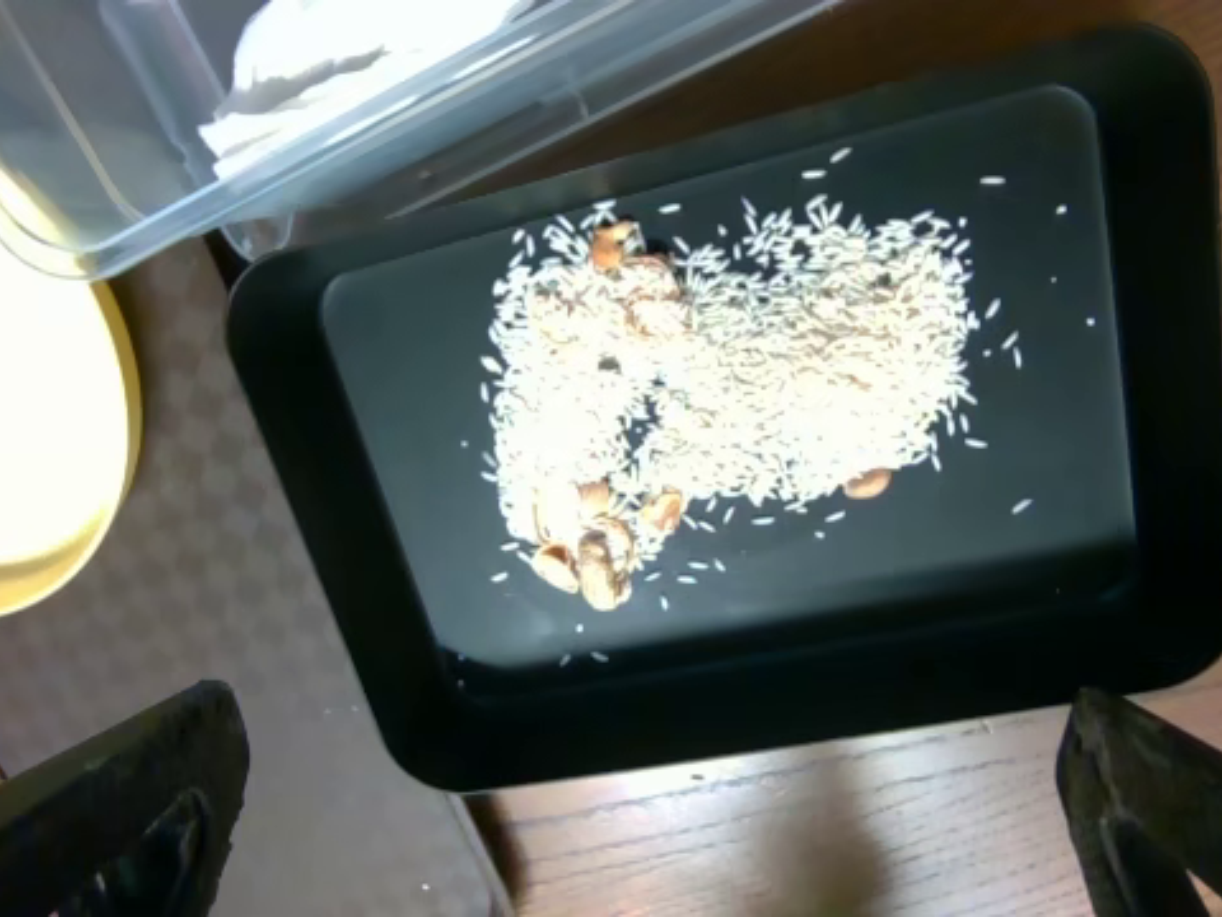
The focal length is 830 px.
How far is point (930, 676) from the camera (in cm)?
27.8
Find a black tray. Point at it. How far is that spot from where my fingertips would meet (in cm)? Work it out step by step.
Where the fingertips would meet: pixel (639, 758), depth ≈ 9.5 cm
Black tray: pixel (1159, 383), depth ≈ 24.5 cm
Ahead = object depth − fingertip depth = 24.5 − 9.5 = 15.0 cm
Right of the fingertips ≈ 15.5 cm
Down from the fingertips ≈ -5.6 cm
Straight-line distance = √(ahead² + right² + down²) = √(15.0² + 15.5² + (-5.6)²) = 22.3 cm
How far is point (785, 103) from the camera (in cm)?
24.5
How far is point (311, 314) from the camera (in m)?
0.273
